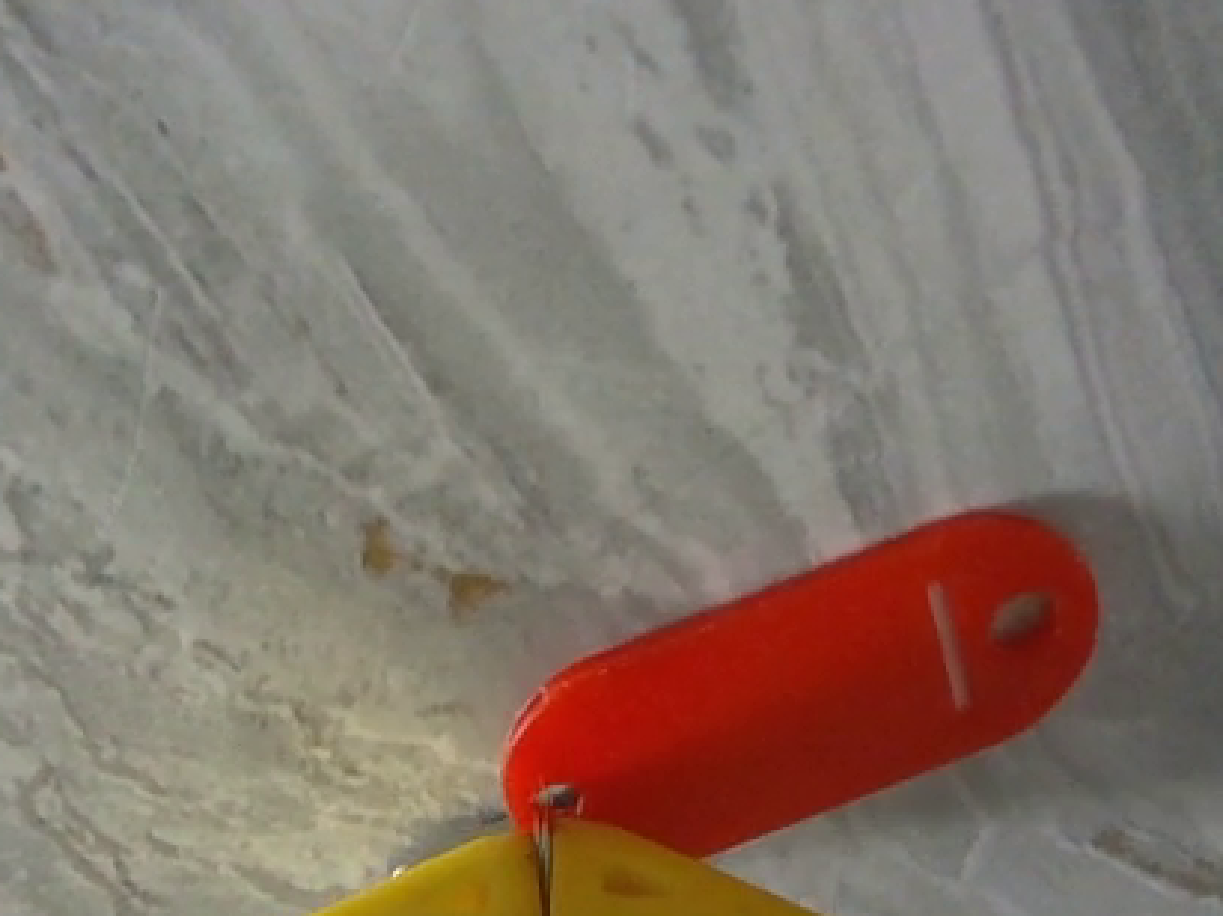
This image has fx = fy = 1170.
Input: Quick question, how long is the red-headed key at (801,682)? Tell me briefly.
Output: 5.0 centimeters end to end.
